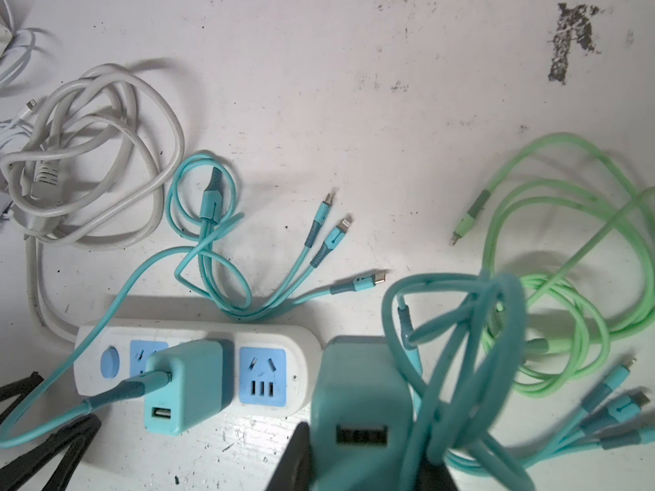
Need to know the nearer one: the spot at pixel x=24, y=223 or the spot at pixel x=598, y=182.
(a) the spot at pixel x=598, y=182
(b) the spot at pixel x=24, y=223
(a) the spot at pixel x=598, y=182
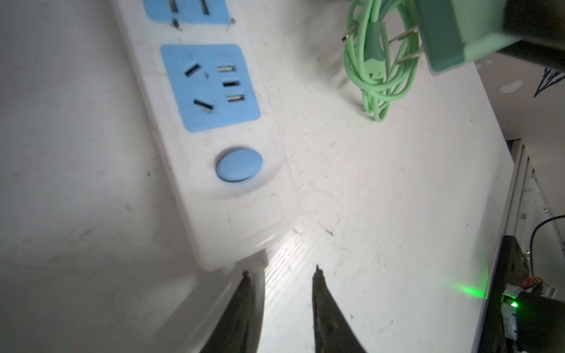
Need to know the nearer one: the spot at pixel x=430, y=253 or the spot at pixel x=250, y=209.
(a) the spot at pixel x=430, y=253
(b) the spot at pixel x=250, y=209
(b) the spot at pixel x=250, y=209
